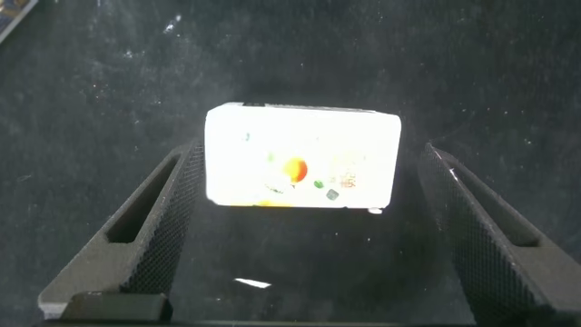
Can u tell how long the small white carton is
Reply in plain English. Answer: My estimate is 79 mm.
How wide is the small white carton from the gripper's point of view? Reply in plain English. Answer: Around 42 mm, I'd say.
